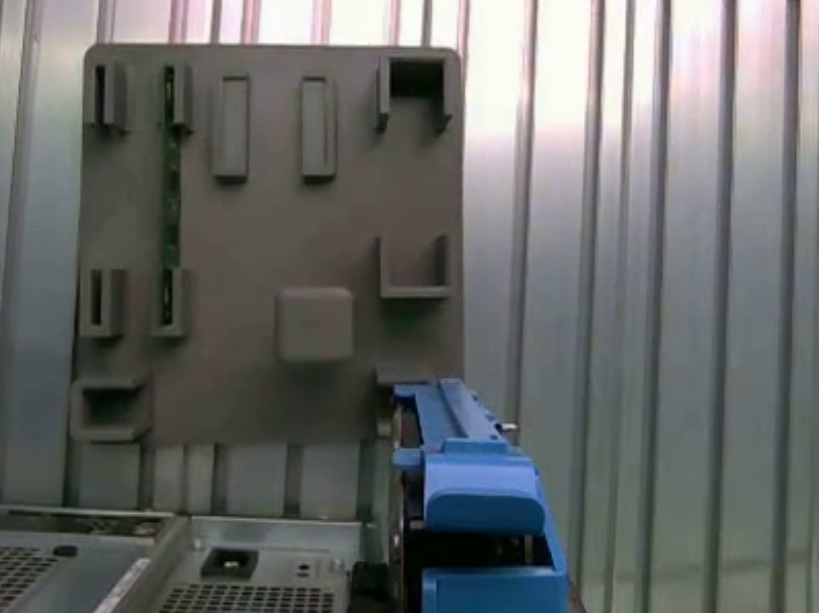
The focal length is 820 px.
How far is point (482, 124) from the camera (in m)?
0.463
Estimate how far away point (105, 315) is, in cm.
41.6
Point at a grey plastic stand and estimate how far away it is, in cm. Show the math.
Pixel: (270, 190)
Endpoints: (266, 48), (266, 441)
Span in the image = 441 - 48 = 393 px
True span ≈ 21.4 cm
Depth = focal length · true span / span in the image = 820 · 21.4 / 393 = 44.7 cm
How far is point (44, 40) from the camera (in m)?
0.447
